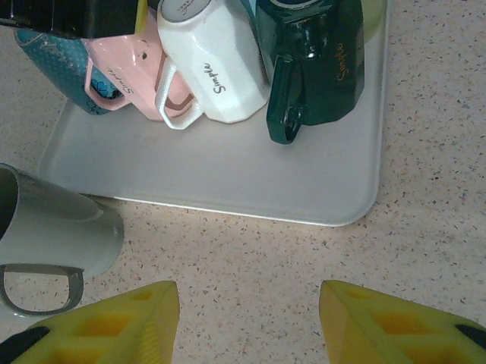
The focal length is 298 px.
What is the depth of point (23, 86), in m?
0.451
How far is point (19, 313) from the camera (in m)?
0.204
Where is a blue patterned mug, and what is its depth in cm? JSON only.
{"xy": [53, 68], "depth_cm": 30.6}
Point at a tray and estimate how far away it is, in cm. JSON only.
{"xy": [228, 175], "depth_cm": 28.8}
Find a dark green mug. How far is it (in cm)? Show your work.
Position in the image: (315, 61)
Opposite edges: (266, 72), (364, 52)
Size in pixels = √((364 - 266)² + (72 - 52)²) = 100 px
Physical size ≈ 7.5 cm
Depth = focal length · physical size / size in pixels = 298 · 7.5 / 100 = 22.4 cm
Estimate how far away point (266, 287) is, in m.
0.244
